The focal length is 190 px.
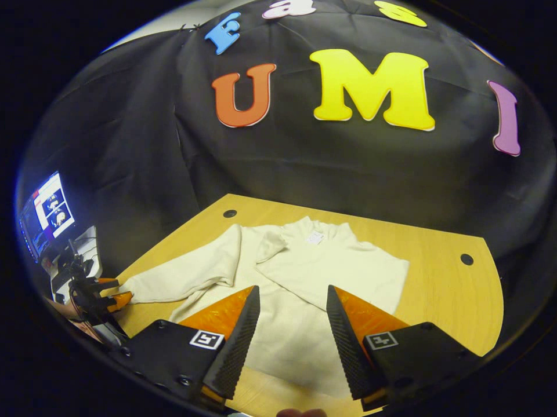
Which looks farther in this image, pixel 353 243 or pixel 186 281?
pixel 353 243

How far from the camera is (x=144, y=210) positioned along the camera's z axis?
2.944 ft

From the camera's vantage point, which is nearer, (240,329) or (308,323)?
(240,329)

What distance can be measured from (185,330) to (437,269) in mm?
564

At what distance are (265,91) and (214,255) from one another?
632 millimetres

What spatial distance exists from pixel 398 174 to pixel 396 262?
0.981 feet

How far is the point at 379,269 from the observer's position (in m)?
0.39

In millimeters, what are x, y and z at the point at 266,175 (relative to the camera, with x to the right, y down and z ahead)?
(-51, -148, 733)

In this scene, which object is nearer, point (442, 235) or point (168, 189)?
point (442, 235)

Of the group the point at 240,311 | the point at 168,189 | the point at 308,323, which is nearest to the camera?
the point at 240,311

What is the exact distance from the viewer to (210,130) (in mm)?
739

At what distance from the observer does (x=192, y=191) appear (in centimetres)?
99.8

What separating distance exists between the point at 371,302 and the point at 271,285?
230 millimetres

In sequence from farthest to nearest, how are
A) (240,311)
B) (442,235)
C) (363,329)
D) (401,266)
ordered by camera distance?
(442,235) → (401,266) → (240,311) → (363,329)

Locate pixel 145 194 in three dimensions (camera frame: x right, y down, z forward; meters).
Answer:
(-0.733, -0.093, 0.837)

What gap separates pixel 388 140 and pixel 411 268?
0.41 meters

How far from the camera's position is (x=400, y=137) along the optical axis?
16.44 inches

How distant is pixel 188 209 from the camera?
1.01m

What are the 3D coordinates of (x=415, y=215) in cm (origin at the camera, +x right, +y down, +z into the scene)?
(46.3, 2.3, 51.0)

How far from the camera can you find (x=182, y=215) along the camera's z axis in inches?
39.34

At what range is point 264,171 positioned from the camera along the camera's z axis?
72.4cm

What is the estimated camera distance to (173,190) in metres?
0.92

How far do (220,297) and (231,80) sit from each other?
830 millimetres
